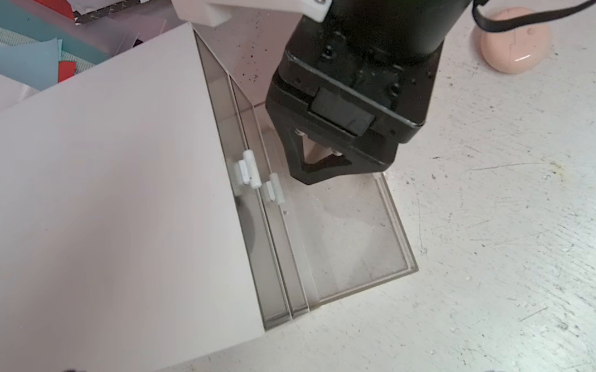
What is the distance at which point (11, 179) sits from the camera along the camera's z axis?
208 mm

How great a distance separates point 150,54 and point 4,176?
10.4cm

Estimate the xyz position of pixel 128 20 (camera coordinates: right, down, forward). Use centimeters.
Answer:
(-17.0, -15.6, 37.5)

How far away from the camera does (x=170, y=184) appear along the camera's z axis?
18.4cm

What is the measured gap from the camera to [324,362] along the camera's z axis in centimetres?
28.6

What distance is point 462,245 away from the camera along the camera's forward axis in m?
0.282

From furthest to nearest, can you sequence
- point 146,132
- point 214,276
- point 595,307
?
point 595,307 > point 146,132 > point 214,276

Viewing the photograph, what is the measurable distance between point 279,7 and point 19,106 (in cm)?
16.3

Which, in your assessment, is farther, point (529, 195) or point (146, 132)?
point (529, 195)

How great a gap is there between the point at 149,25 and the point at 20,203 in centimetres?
22.8

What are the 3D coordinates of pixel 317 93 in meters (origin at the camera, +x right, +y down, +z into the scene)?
(0.009, -0.041, 0.178)

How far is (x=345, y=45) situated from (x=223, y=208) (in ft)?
0.298

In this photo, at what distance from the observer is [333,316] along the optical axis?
0.956ft

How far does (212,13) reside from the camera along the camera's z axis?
19.6 cm

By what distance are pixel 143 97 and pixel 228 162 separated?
0.198ft

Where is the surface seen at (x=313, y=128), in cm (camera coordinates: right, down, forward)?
(0.8, -2.8, 19.5)

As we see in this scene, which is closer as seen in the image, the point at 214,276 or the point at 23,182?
the point at 214,276

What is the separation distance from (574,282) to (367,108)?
20.9 centimetres

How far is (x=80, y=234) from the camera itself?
0.190 metres

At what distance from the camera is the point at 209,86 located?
196mm

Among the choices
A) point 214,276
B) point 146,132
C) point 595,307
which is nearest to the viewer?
point 214,276

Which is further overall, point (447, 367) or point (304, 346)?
point (304, 346)

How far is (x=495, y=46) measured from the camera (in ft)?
0.952
